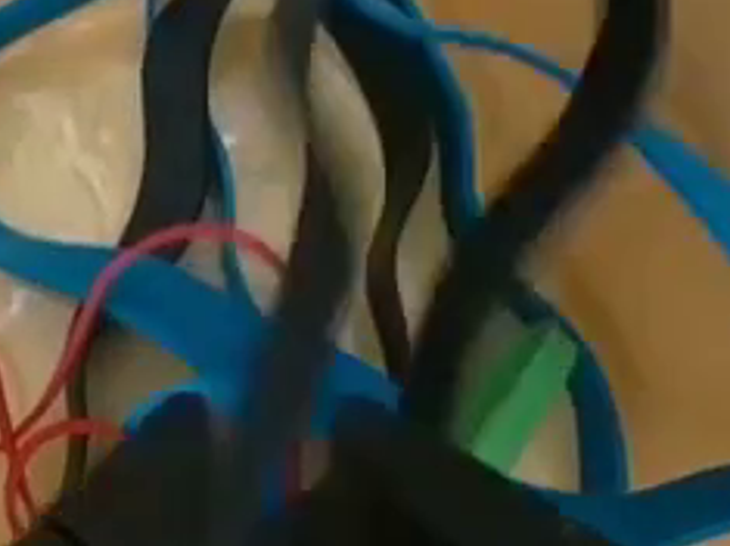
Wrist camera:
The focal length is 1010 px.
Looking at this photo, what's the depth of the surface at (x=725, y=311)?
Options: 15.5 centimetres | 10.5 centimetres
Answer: 15.5 centimetres
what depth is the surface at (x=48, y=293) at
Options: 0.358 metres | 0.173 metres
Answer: 0.173 metres
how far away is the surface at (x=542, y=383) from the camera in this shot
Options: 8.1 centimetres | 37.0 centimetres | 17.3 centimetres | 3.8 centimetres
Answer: 17.3 centimetres
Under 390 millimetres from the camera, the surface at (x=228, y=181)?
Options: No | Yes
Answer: Yes
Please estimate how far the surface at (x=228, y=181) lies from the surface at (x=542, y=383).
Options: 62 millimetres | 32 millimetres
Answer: 62 millimetres
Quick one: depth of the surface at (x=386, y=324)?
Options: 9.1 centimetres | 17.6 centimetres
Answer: 17.6 centimetres
